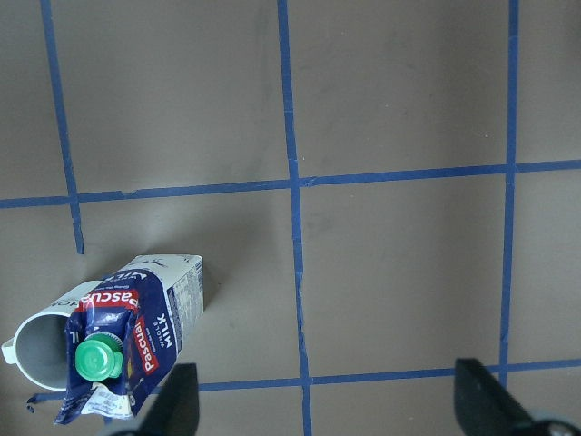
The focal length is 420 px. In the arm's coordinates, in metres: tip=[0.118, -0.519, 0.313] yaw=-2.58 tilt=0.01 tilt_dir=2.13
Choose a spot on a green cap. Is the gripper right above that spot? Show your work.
Green cap: at (97, 354)
Going straight down, the gripper lands at: (303, 236)
Gap right in the image: about -0.149 m
Gap up in the image: about -0.048 m
Image right, in the arm's axes = (cos(yaw), sin(yaw)) = (cos(-2.58), sin(-2.58)) = (-0.846, -0.533)
Image up, in the arm's axes = (-sin(yaw), cos(yaw)) = (0.533, -0.846)
Move = gap right * image right + gap up * image up = -0.149 * (-0.846, -0.533) + (-0.048) * (0.533, -0.846) = (0.100, 0.120) m
Target = tip + move = (0.118, -0.519) + (0.100, 0.120) = (0.218, -0.399) m
Length of the move = sqrt(0.100^2 + 0.120^2) = 0.156 m
Lined up (within 0.02 m)? 0.156 >= 0.02, so no
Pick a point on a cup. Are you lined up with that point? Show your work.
Cup: at (37, 349)
Going straight down, the gripper lands at: (303, 236)
Gap right in the image: about -0.269 m
Gap up in the image: about -0.097 m
Image right, in the arm's axes = (cos(yaw), sin(yaw)) = (cos(-2.58), sin(-2.58)) = (-0.846, -0.533)
Image up, in the arm's axes = (-sin(yaw), cos(yaw)) = (0.533, -0.846)
Move = gap right * image right + gap up * image up = -0.269 * (-0.846, -0.533) + (-0.097) * (0.533, -0.846) = (0.176, 0.225) m
Target = tip + move = (0.118, -0.519) + (0.176, 0.225) = (0.294, -0.294) m
Length of the move = sqrt(0.176^2 + 0.225^2) = 0.286 m
Lined up (within 0.02 m)? 0.286 >= 0.02, so no
